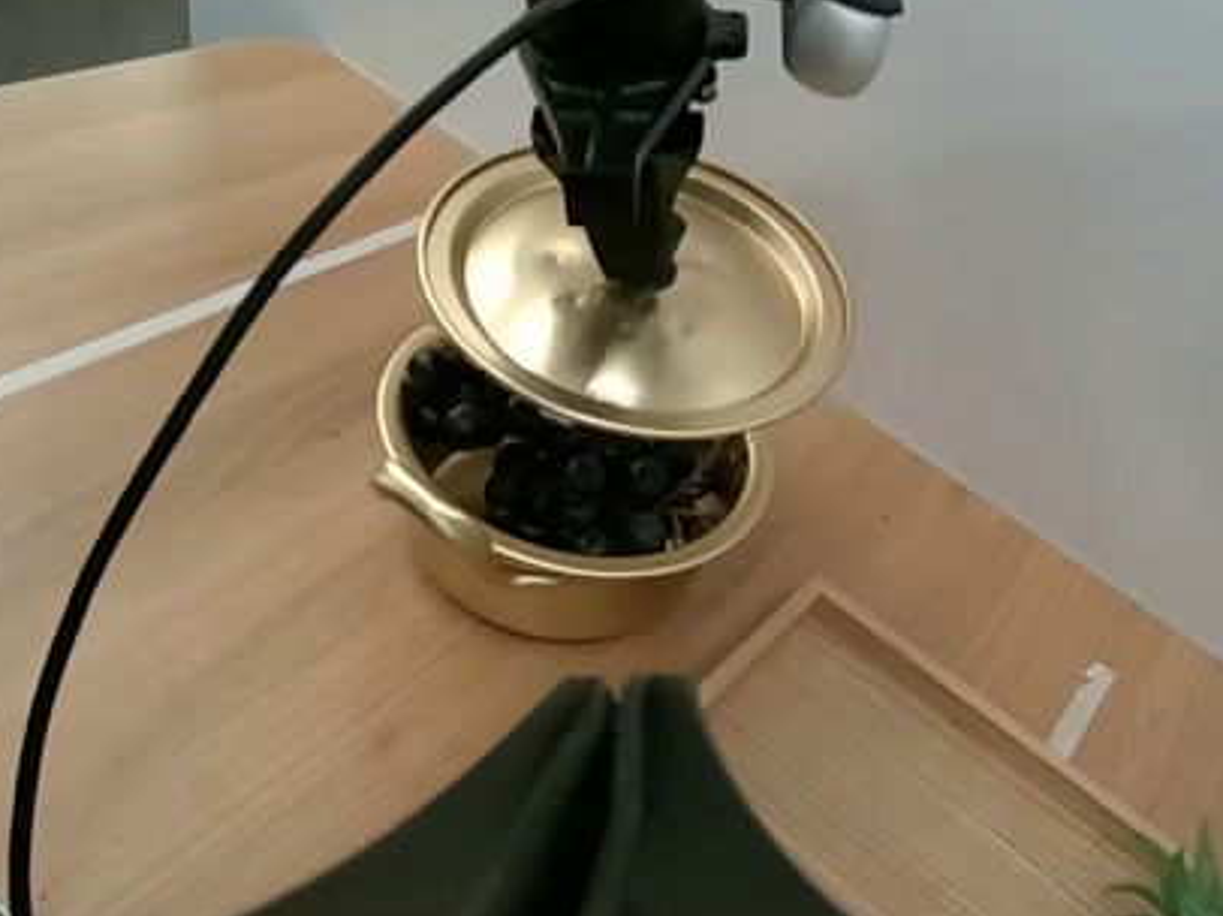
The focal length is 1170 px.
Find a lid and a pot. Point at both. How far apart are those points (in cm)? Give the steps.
Lid: pixel (706, 357), depth ≈ 43.1 cm
Pot: pixel (525, 589), depth ≈ 44.8 cm
Difference across the image ≈ 11.3 cm
Depth difference = 44.8 − 43.1 = 1.7 cm
Straight-line distance = √(difference across the image² + depth difference²) = √(11.3² + 1.7²) = 11.4 cm
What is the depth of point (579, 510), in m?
0.495
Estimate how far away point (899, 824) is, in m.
0.460
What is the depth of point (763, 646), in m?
0.487
